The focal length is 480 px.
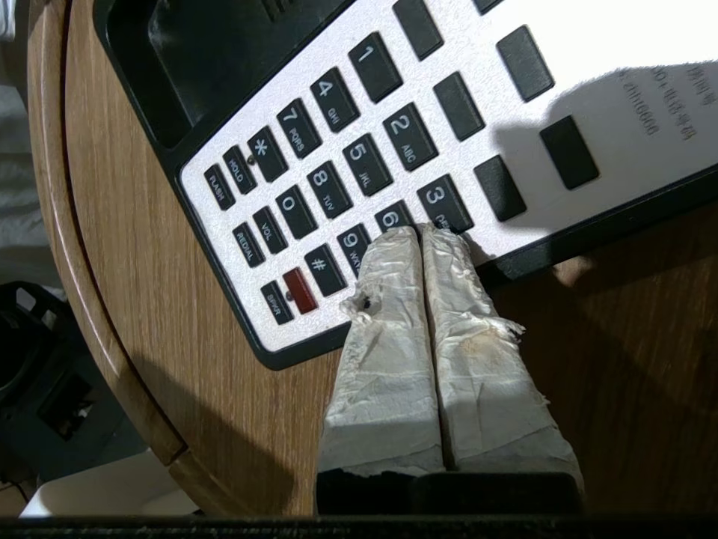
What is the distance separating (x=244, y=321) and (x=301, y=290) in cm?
3.0

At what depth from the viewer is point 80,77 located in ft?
0.770

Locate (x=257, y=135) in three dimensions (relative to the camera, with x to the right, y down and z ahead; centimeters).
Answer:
(-3.2, -4.2, 15.4)

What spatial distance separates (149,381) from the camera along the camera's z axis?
10.01 inches

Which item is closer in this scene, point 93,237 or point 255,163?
point 255,163

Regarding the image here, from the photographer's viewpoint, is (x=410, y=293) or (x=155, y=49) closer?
(x=410, y=293)

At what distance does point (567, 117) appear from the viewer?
10.9 cm

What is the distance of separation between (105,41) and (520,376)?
7.27 inches

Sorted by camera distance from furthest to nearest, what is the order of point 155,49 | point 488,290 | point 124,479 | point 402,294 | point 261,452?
point 124,479
point 261,452
point 155,49
point 488,290
point 402,294

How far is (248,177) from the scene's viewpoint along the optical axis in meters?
0.159

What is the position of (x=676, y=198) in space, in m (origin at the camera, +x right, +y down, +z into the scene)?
(0.069, -0.016, 0.103)

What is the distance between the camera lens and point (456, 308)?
0.098 metres

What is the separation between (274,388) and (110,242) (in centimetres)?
11.5

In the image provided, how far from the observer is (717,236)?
11.9 centimetres

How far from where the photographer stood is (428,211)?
132 millimetres

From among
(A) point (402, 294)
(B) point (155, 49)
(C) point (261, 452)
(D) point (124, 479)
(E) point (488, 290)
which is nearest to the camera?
(A) point (402, 294)

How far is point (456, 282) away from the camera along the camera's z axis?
0.345ft

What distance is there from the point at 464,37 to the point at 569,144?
0.036 metres

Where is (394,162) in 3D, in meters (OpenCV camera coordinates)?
(0.009, -0.029, 0.133)

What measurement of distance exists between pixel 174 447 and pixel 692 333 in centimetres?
23.4

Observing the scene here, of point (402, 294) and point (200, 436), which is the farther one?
point (200, 436)

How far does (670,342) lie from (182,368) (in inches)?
8.09

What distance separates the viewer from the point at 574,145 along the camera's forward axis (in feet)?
0.360
